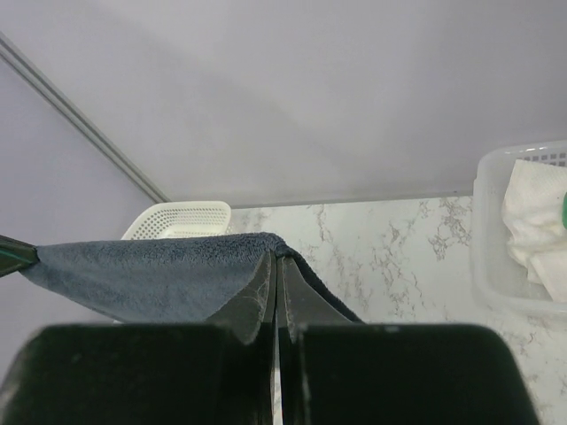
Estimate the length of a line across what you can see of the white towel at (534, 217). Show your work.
Real size: about 17.7 cm
Edges: (534, 162), (534, 282)
Apparent size = 282 - 162 = 120 px
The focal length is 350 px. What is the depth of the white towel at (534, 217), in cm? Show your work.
Depth = focal length * real size / apparent size = 350 * 17.7 / 120 = 51.6 cm
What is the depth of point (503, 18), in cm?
41.4
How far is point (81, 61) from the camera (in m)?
0.698
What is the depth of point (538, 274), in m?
0.448
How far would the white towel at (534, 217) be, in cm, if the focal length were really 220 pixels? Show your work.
Depth = focal length * real size / apparent size = 220 * 17.7 / 120 = 32.5 cm
